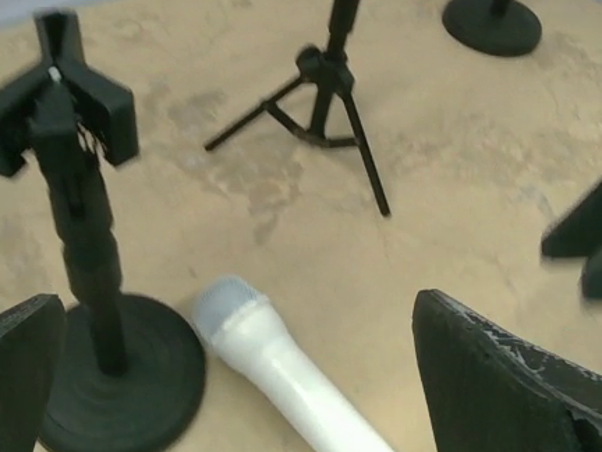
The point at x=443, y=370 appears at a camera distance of 0.128 meters.
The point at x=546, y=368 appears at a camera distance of 0.100 meters.
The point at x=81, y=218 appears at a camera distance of 0.227 meters.
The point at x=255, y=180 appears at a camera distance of 0.483 meters.
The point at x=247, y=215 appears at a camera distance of 0.459 meters.
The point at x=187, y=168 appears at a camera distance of 0.479 meters.
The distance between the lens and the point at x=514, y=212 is 0.505 meters.
